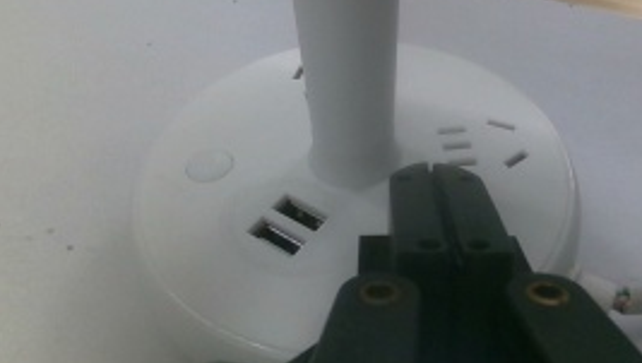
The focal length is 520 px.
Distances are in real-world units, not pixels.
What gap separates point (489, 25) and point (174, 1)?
6.08 inches

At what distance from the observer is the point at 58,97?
21.9 centimetres

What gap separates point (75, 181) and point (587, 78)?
0.19m

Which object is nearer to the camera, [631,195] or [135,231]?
[135,231]

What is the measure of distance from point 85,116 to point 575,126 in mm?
184

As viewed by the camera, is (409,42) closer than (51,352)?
No

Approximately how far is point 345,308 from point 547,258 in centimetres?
6.1

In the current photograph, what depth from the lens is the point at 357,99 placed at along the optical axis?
4.51 inches

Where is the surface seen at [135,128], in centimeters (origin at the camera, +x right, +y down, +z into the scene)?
(-6.7, -2.0, 20.2)

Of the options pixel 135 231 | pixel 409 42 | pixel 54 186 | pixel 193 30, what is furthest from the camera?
pixel 193 30

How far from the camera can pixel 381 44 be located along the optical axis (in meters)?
0.11

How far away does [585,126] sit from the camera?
0.18m

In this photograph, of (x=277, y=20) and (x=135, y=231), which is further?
(x=277, y=20)

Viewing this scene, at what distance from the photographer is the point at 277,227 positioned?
0.12 m

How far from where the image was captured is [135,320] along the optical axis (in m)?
0.14

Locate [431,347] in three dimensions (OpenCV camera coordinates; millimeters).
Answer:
(17, 25, 76)

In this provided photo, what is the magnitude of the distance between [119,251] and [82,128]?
64 mm

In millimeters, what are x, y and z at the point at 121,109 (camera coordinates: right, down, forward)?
(-76, -28, 211)

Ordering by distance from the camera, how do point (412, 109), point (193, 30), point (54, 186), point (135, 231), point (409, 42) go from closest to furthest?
1. point (135, 231)
2. point (412, 109)
3. point (54, 186)
4. point (409, 42)
5. point (193, 30)

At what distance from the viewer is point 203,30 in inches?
9.73

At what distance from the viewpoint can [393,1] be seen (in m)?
0.10

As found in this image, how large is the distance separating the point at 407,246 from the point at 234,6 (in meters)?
0.21

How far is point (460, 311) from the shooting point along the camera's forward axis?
7.5cm
